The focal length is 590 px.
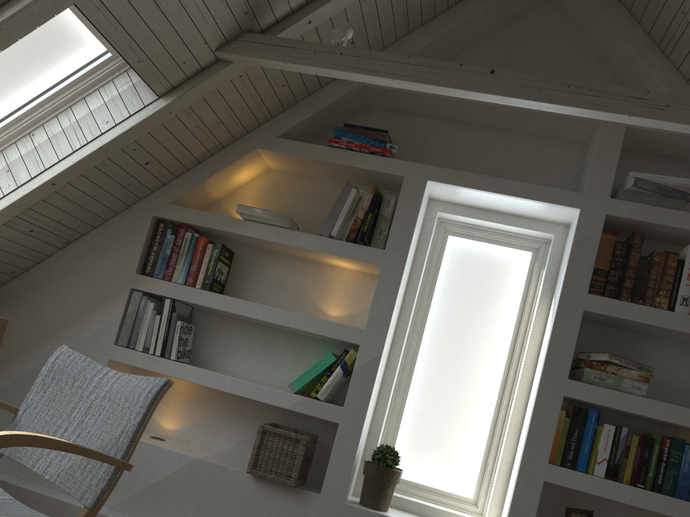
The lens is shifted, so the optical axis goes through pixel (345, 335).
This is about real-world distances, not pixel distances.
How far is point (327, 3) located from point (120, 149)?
93 centimetres

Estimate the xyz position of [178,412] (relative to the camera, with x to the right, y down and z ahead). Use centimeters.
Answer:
(-75, 35, 266)

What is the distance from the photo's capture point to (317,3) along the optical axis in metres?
2.05

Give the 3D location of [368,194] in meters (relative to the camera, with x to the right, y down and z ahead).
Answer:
(0.10, -0.58, 2.45)

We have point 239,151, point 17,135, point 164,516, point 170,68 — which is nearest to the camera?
point 170,68

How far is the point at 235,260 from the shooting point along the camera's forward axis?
107 inches

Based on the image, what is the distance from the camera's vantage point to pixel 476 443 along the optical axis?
2.58 meters

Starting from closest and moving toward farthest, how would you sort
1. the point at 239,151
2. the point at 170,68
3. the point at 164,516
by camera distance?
1. the point at 170,68
2. the point at 164,516
3. the point at 239,151

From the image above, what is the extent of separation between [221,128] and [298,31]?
53 cm

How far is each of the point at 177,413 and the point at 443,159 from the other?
164 cm

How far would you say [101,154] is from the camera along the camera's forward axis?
84.9 inches

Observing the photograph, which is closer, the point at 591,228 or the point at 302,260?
the point at 591,228

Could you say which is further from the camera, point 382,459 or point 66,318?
point 66,318

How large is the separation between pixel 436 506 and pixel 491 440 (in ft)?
1.19

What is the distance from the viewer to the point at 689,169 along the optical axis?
2.42 metres

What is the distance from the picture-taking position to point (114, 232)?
2611 millimetres

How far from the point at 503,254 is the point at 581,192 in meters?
0.47

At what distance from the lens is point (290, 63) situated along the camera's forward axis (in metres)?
1.98

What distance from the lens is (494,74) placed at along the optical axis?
1.85 metres

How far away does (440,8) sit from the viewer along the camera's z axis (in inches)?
96.2

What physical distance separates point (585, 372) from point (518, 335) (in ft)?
1.30

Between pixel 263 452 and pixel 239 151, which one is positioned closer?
pixel 263 452

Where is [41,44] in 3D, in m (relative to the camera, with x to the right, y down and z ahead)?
(-1.01, -0.97, 1.98)
